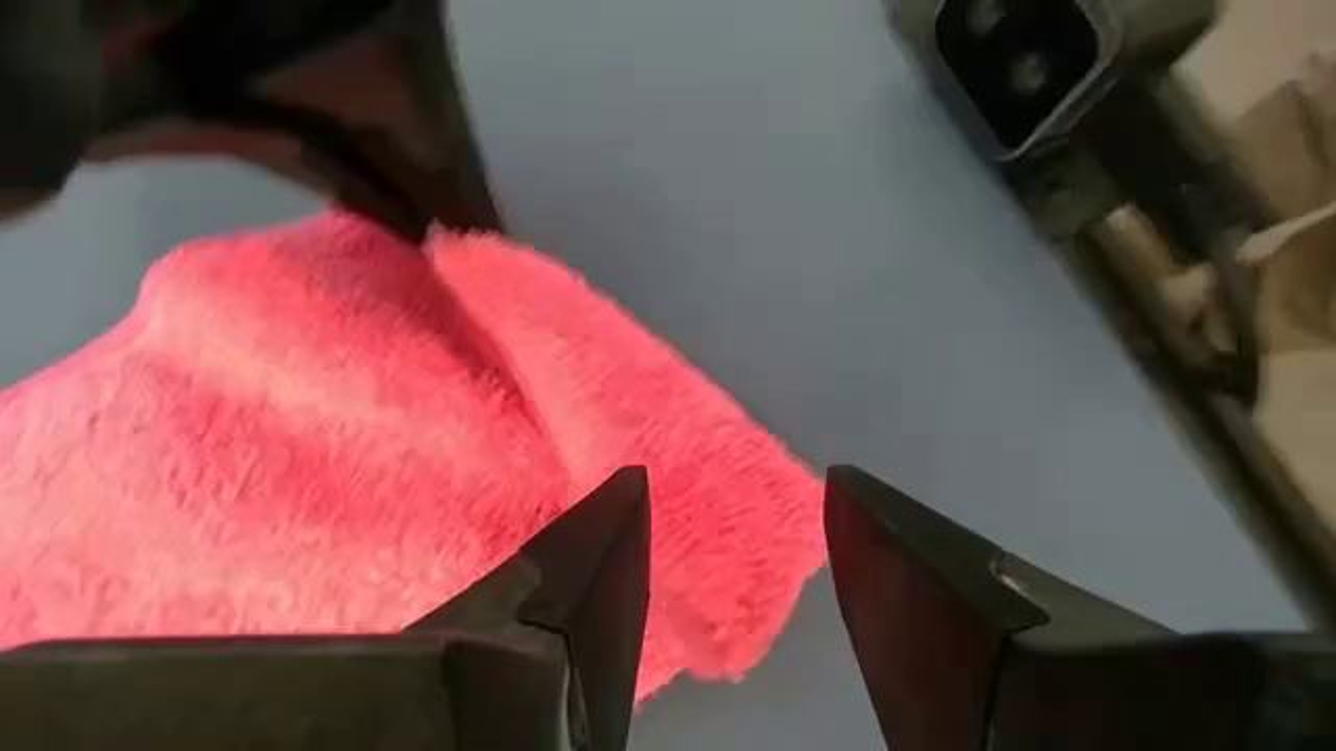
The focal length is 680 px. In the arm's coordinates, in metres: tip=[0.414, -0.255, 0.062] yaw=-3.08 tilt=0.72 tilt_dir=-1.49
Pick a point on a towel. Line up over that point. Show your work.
Towel: pixel (355, 399)
Going straight down, the gripper lands at: (726, 531)
Offset right in the picture ≈ -0.086 m
Offset up in the picture ≈ 0.032 m
Picture right, in the arm's axes = (cos(yaw), sin(yaw)) = (cos(-3.08), sin(-3.08)) = (-0.998, -0.062)
Picture up, in the arm's axes = (-sin(yaw), cos(yaw)) = (0.062, -0.998)
Move = offset right × picture right + offset up × picture up = -0.086 × (-0.998, -0.062) + 0.032 × (0.062, -0.998) = (0.088, -0.027) m
Target = tip + move = (0.414, -0.255) + (0.088, -0.027) = (0.502, -0.282) m
Distance to move = √(0.088² + (-0.027)²) = 0.092 m
Lined up before moving (within 0.02 m)? 0.092 ≥ 0.02, so no
